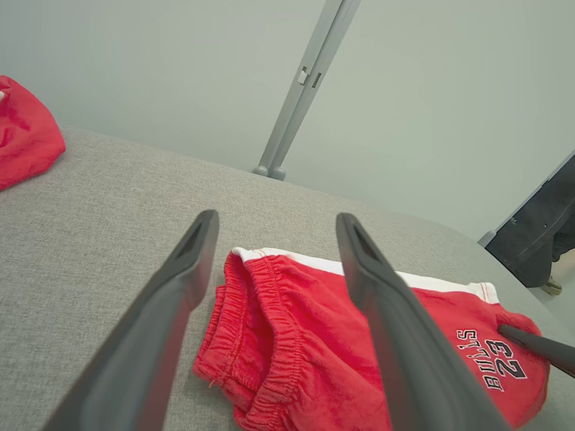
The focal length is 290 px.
From the lens, pixel 300,246 is about 32.1 centimetres away.
From the lens, pixel 336,34 is about 59.8 centimetres away.
From the lens, pixel 565,288 is about 153.9 centimetres away.
From the lens, pixel 492,338 is about 28.3 centimetres away.
From the lens, pixel 123,50 is about 51.2 centimetres away.
